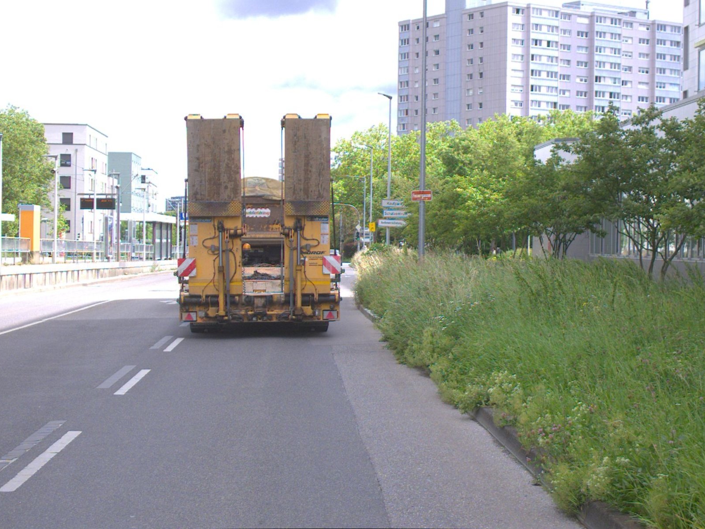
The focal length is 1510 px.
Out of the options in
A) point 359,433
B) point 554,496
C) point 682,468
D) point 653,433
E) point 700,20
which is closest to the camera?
point 682,468

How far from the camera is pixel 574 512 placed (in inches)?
321

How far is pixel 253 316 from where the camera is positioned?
23271 mm

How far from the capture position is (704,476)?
6524mm

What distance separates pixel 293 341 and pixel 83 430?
1112 cm

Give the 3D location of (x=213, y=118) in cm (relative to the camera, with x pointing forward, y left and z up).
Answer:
(2303, 212, 222)

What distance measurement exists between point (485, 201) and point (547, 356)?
107ft

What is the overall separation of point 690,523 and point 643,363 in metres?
6.64

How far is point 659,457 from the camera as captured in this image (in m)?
7.05

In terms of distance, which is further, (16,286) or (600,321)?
(16,286)

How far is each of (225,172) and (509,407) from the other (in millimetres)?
12318

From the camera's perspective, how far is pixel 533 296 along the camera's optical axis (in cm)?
1700

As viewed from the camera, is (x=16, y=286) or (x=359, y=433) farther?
(x=16, y=286)

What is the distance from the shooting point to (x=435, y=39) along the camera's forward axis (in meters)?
35.4

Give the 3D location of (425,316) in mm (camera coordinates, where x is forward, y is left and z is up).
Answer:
(19030, -917, -652)

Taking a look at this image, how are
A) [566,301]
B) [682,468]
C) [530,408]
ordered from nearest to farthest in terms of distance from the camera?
1. [682,468]
2. [530,408]
3. [566,301]

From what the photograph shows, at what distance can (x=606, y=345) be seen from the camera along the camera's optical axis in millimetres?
13421

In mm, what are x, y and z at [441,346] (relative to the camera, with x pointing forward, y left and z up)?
(16494, -974, -886)

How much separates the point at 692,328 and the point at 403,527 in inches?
318

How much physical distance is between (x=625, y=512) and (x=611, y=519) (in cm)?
13

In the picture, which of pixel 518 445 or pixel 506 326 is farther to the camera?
pixel 506 326

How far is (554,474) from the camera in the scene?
356 inches

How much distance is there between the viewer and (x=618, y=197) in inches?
1101
